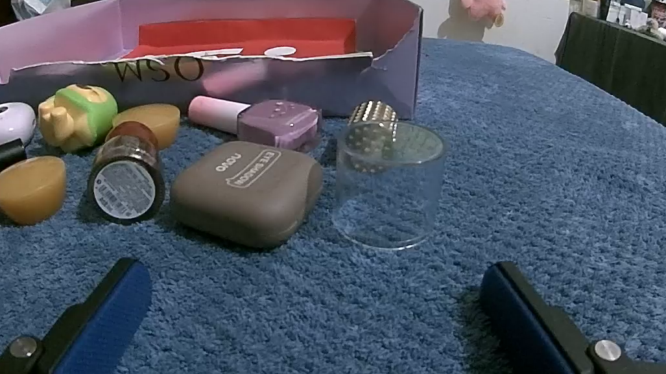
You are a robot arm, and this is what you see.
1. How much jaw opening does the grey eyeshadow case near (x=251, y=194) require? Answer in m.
roughly 0.049 meters
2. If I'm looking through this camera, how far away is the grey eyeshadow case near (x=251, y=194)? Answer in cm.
Somewhere near 12.8 centimeters.
